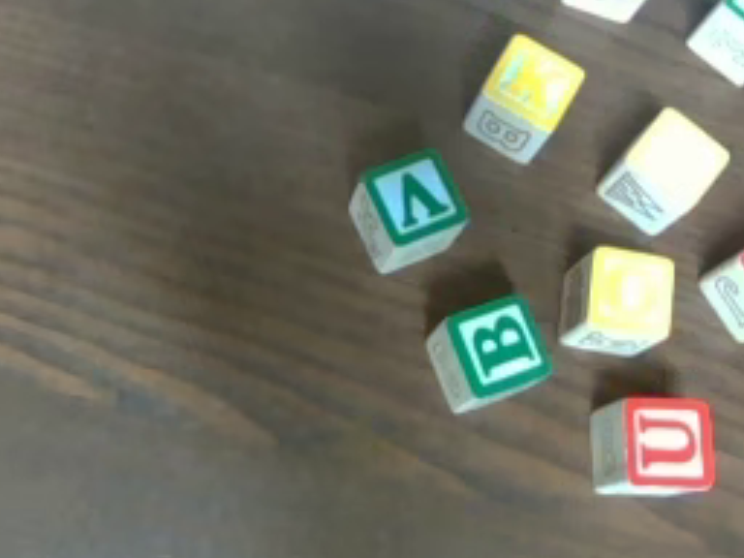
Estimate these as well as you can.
Is the yellow block at (533, 82) too wide to fit in the gripper, which opens to 1.8 cm?
Answer: Yes
Should the yellow block at (533, 82) be slid right or left to be centred horizontally, assuming the camera doesn't move?
Answer: Left
